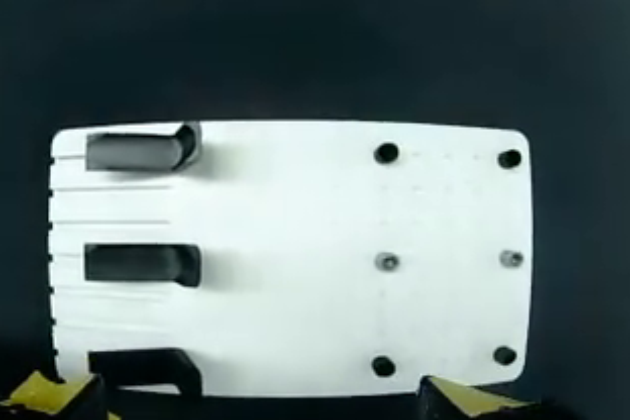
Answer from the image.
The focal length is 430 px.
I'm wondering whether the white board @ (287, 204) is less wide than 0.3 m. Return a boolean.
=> True
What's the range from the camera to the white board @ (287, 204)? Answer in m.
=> Relative to the camera, the white board @ (287, 204) sits at a depth of 0.235 m.
